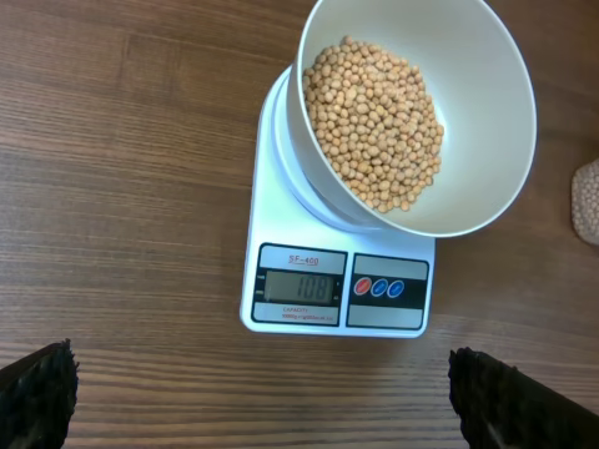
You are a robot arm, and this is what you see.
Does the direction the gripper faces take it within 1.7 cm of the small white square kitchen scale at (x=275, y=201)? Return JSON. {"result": false}
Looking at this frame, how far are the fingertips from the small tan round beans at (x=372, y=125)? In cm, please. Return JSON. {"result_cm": 22}
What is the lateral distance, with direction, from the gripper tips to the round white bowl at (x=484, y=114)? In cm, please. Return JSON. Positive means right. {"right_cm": 15}
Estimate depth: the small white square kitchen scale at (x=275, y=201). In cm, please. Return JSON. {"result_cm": 28}
